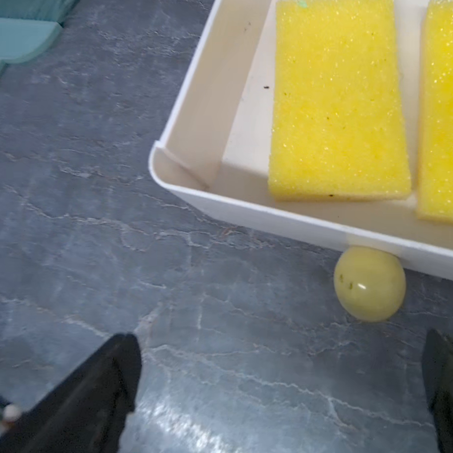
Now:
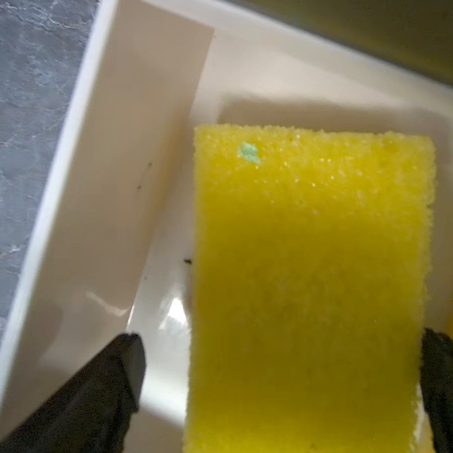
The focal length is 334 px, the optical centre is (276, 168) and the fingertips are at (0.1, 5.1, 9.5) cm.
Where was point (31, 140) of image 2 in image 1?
[156, 113]
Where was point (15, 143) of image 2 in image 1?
[145, 116]
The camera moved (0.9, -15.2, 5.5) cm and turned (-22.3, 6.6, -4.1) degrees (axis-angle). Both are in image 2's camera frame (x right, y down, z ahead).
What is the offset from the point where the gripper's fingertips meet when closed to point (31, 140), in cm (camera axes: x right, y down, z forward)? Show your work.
Same point in image 1: (156, 113)
Lens distortion: small
Without the rotation = (156, 113) rotated by (22.3, -6.6, 4.1) degrees = (95, -59)
Disparity in y = -59 - 140 = -199 px
Pixels from centre = -59 - 168 = -227 px
Depth = (focal length × move down - pixels from centre × move ahead) / disparity = (334 × (-15.2) - (-227) × 5.5) / (-199) = (-5076.8 - (-1248.5)) / (-199) = -3828.3 / (-199) = 19.2 cm
Right of the camera ≈ -14.2 cm
Down from the camera ≈ -1.5 cm
Offset = (right, down, depth) - fingertips = (-14.2, -1.5, 19.2) - (0.1, 5.1, 9.5) = (-14.3, -6.6, 9.7) cm
Would closing now pinch that exact spot? no
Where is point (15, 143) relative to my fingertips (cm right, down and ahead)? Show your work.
Same point in image 1: (145, 116)
Lens distortion: small
Without the rotation = (145, 116) rotated by (22.3, -6.6, 4.1) degrees = (81, -56)
Disparity in y = -56 - 143 = -199 px
Pixels from centre = -56 - 168 = -224 px
Depth = (focal length × move down - pixels from centre × move ahead) / disparity = (334 × (-15.2) - (-224) × 5.5) / (-199) = (-5076.8 - (-1232)) / (-199) = -3844.8 / (-199) = 19.3 cm
Right of the camera ≈ -15.2 cm
Down from the camera ≈ -1.3 cm
Offset = (right, down, depth) - fingertips = (-15.2, -1.3, 19.3) - (0.1, 5.1, 9.5) = (-15.3, -6.4, 9.8) cm
Would closing now pinch that exact spot? no
